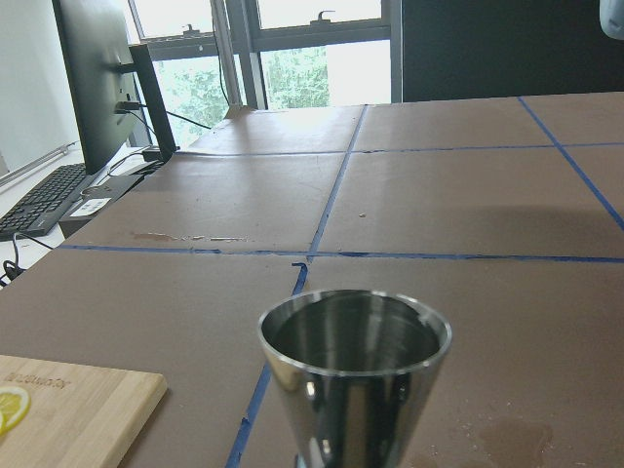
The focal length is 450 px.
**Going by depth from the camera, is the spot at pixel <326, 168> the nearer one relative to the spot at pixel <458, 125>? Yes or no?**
yes

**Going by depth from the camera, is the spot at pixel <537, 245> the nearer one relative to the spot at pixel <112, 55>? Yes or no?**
yes

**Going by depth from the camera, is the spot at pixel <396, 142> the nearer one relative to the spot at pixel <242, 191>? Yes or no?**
no

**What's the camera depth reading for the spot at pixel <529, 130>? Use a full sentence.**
The spot at pixel <529, 130> appears at a camera distance of 95.6 centimeters.

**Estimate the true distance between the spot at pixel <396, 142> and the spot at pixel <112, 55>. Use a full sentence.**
As the crow flies, the spot at pixel <396, 142> to the spot at pixel <112, 55> is 64.6 centimeters.

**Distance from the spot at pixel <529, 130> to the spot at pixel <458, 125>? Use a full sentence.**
The real-world distance between the spot at pixel <458, 125> and the spot at pixel <529, 130> is approximately 15.0 centimeters.

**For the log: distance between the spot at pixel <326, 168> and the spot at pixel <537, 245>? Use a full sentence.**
As the crow flies, the spot at pixel <326, 168> to the spot at pixel <537, 245> is 42.8 centimeters.

